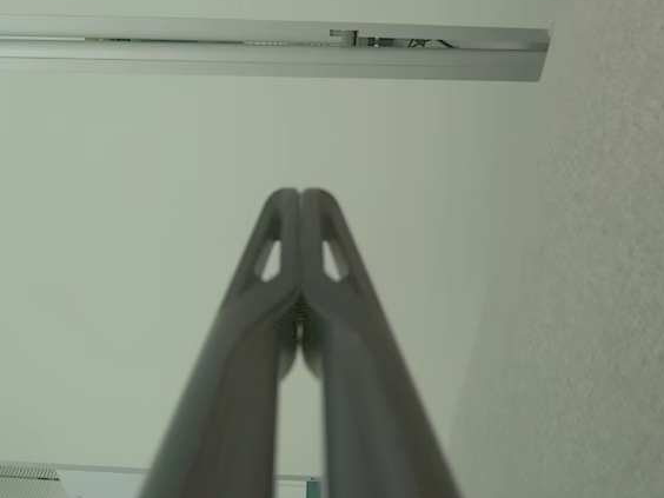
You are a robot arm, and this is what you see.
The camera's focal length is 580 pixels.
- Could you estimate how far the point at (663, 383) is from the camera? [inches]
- Roughly 9.6 inches.
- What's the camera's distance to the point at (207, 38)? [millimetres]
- 697 millimetres or so.
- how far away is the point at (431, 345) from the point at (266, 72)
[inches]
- Just about 21.9 inches.
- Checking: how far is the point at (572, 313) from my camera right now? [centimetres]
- Around 33.0 centimetres.
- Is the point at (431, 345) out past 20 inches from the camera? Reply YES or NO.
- YES
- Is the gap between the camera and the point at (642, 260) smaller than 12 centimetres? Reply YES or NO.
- NO
